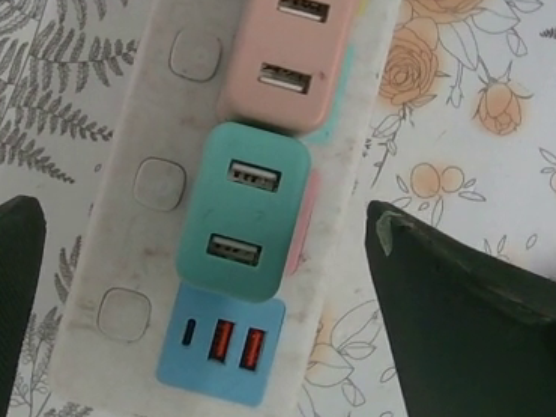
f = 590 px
3.8 centimeters wide hole, the teal plug near (254, 170) pass or not

Yes

Work out how long the teal plug near (254, 170) is.

4.0 centimeters end to end.

closer one? the white socket strip / the teal plug near (254, 170)

The teal plug sits closer.

the depth at the blue outlet near (221, 340)?

Approximately 18.2 centimeters.

